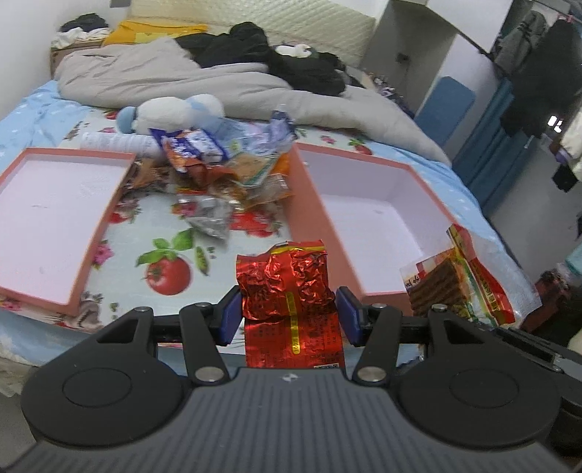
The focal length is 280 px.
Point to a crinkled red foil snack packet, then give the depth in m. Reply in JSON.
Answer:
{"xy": [286, 287], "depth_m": 0.143}

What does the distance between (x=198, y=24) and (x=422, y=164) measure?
5.498 ft

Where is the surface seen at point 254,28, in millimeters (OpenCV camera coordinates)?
(-174, -971, 1016)

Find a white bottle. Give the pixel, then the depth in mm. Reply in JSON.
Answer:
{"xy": [115, 143], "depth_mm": 450}

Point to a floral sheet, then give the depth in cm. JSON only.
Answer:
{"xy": [170, 255], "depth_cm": 38.3}

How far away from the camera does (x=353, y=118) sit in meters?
0.850

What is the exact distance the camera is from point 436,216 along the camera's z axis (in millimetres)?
522

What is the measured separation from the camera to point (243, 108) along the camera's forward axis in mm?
709

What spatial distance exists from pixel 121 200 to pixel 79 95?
0.539 metres

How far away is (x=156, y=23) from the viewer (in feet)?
4.072

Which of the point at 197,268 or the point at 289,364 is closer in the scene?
the point at 289,364

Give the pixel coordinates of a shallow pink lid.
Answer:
(46, 217)

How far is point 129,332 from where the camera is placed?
7.9cm

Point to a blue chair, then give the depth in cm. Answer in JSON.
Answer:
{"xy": [444, 104], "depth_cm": 154.8}

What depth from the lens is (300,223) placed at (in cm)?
44.9

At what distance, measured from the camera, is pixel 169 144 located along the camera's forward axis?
462 millimetres

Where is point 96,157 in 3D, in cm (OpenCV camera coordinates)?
(-40.1, -15.8, 44.7)

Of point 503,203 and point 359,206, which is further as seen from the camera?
point 503,203

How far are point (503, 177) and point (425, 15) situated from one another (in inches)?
57.31

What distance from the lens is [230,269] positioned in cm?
40.1

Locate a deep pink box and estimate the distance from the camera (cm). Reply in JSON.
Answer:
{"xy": [369, 210], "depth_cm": 61.6}

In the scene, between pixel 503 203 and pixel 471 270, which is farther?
pixel 503 203

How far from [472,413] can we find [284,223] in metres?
0.475
